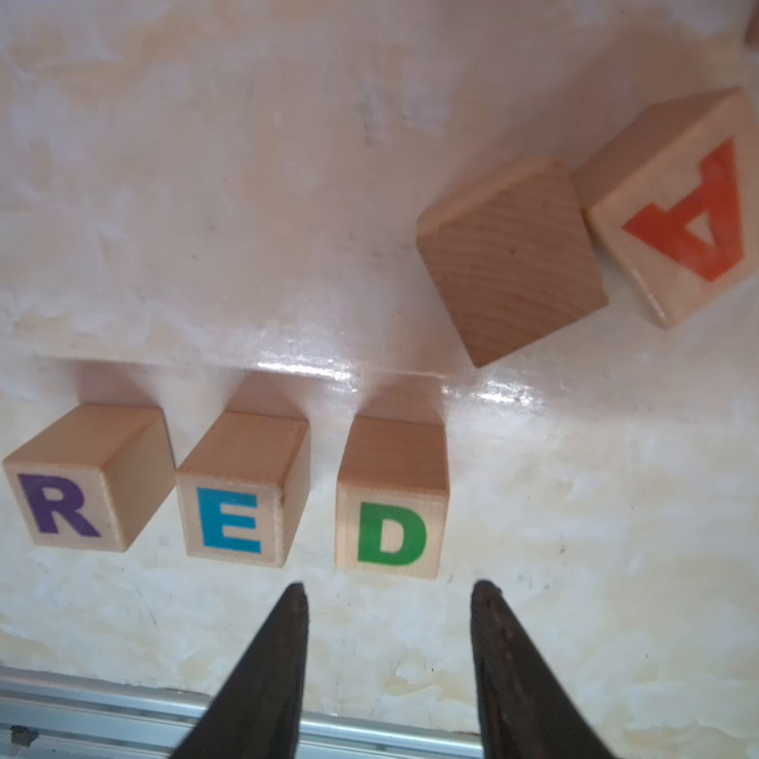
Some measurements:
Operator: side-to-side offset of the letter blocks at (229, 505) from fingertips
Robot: 4.2 cm left.
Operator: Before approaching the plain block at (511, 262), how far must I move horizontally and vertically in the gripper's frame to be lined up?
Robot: 2.4 cm right, 6.8 cm up.
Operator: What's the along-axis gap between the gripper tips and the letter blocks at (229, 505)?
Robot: 2.4 cm.
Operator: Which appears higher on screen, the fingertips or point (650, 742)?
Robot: The fingertips.
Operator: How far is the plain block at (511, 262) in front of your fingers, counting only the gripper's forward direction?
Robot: 2.0 cm.
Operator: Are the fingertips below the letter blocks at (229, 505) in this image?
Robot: Yes.
